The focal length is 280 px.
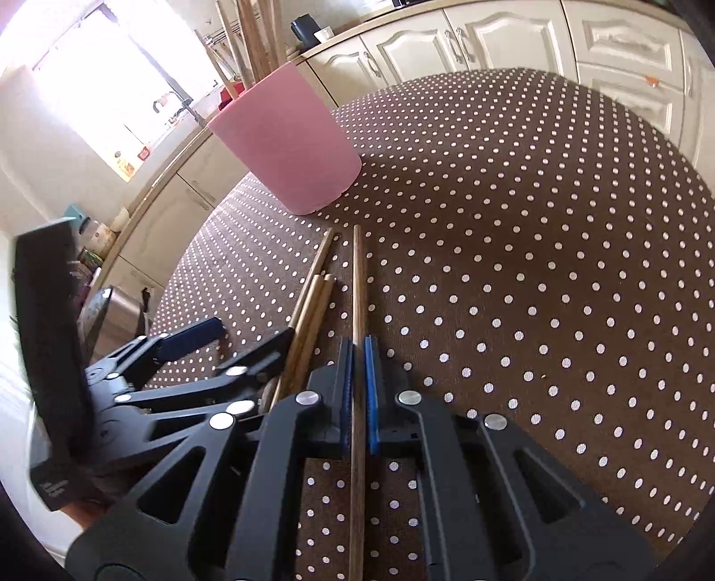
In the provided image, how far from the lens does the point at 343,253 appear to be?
0.566 feet

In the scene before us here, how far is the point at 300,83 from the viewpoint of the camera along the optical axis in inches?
6.14

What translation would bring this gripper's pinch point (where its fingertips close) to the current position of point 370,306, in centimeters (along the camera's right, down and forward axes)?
(0.4, -2.1, 1.1)

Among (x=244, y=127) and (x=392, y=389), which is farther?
(x=244, y=127)

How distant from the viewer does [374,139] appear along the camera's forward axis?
0.783 ft

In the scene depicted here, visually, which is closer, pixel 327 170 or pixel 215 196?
pixel 327 170

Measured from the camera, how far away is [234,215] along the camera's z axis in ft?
1.022

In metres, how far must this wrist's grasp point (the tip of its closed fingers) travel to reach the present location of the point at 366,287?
0.036

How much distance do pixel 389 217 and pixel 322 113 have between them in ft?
0.312

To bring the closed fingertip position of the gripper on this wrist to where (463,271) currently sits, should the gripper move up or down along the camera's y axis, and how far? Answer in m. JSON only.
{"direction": "up", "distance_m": 0.039}

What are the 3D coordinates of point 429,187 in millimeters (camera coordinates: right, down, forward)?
(45, -57, 167)

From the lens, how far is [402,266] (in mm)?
145

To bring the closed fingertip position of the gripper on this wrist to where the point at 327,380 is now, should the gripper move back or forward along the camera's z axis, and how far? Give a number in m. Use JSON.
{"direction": "back", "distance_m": 0.038}

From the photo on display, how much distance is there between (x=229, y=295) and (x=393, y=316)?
0.155 meters

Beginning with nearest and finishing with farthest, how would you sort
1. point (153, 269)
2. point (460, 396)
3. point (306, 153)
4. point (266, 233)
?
1. point (460, 396)
2. point (306, 153)
3. point (266, 233)
4. point (153, 269)

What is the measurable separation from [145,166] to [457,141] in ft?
5.733

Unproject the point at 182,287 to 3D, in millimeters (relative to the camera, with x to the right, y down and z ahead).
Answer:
(-217, 14, 288)

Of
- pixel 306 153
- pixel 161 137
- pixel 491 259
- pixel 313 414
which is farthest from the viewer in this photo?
pixel 161 137

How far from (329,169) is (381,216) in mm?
60

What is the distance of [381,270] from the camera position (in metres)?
0.150

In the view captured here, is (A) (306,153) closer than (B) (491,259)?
No

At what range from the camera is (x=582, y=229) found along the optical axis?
3.93 inches

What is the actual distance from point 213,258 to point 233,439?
0.855ft

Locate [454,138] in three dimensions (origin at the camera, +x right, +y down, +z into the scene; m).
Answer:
(0.071, -0.104, 0.182)

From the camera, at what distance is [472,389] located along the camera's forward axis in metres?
0.095

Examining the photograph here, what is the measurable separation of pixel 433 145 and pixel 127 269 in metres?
1.233

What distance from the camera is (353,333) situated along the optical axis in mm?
129
